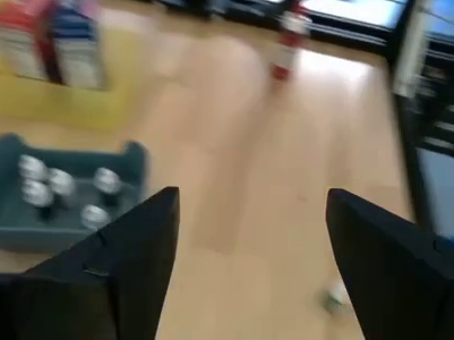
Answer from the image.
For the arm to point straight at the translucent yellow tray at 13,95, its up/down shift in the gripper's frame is 4 cm down.
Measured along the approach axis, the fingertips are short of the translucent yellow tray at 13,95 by 31 cm.
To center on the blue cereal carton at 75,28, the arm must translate left.
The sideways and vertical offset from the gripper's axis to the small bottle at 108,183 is 12 cm left and 10 cm down.
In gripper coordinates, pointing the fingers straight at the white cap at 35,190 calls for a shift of 18 cm left and 10 cm down.
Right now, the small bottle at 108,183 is 27 cm from the gripper tips.
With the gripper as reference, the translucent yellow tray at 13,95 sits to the left.
